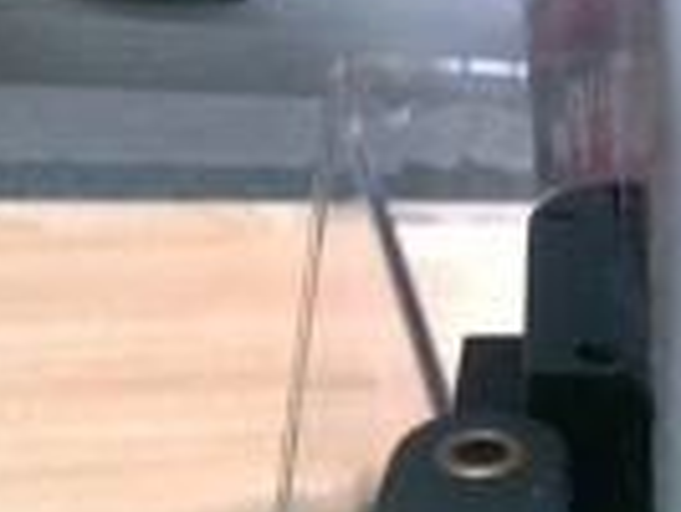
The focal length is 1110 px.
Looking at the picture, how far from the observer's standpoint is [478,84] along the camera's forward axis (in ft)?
0.883

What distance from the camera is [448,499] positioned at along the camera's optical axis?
7.0cm

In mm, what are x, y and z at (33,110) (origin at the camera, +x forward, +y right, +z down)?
(1627, -413, -204)

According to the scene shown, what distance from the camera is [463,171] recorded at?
283mm

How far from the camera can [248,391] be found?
0.372 metres

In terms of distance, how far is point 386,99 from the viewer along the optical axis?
27.0 centimetres

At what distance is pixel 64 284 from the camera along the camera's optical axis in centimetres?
40.5

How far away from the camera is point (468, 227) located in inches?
11.39

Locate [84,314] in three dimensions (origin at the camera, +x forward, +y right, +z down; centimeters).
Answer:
(39.3, -8.3, 1.9)

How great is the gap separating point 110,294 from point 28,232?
4.5 centimetres

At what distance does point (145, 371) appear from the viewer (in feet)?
1.230

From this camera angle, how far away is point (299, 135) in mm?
1668

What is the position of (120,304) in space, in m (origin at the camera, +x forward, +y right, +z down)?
(0.400, -0.073, 0.016)
